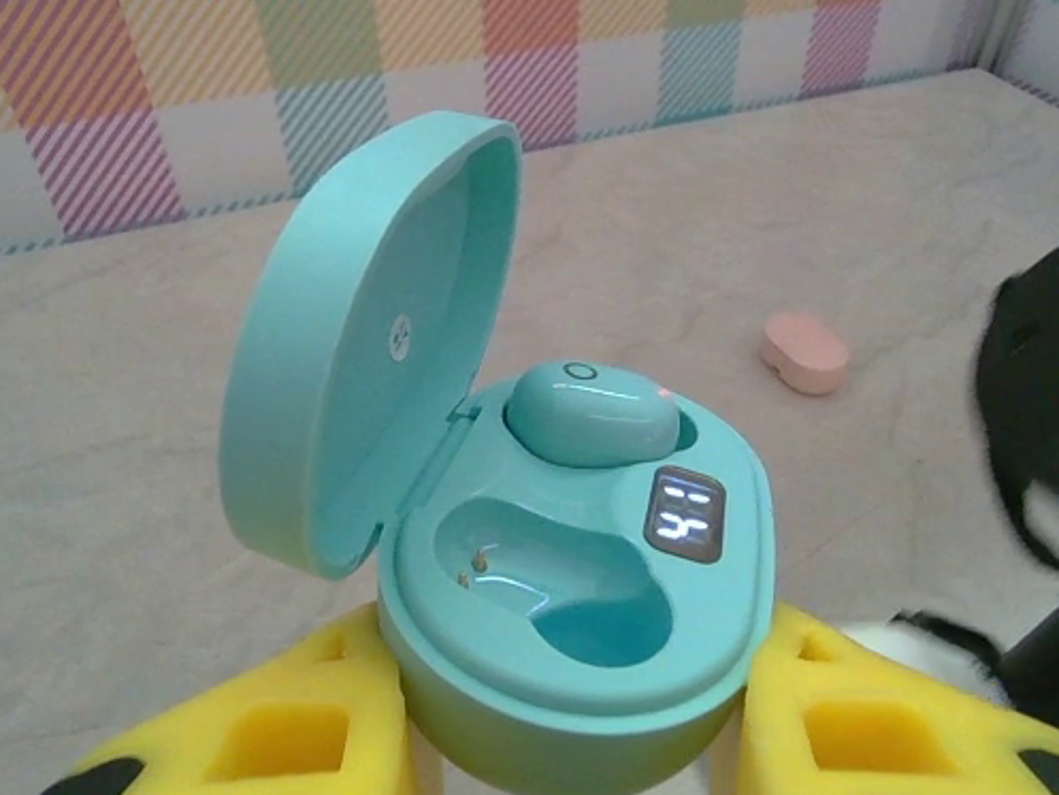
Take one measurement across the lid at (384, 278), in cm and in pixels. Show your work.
True span ~ 4.7 cm
Edge pixels: (285, 564), (443, 111)
Span in the image = sqrt((443 - 285)**2 + (564 - 111)**2) = 480 px
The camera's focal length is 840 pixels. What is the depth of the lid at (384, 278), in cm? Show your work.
Depth = focal length * true span / span in the image = 840 * 4.7 / 480 = 8.2 cm
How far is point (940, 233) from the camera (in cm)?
66.5
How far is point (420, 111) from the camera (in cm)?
70.8
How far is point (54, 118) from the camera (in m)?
0.59
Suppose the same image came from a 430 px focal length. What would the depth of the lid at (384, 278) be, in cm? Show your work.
Depth = focal length * true span / span in the image = 430 * 4.7 / 480 = 4.2 cm
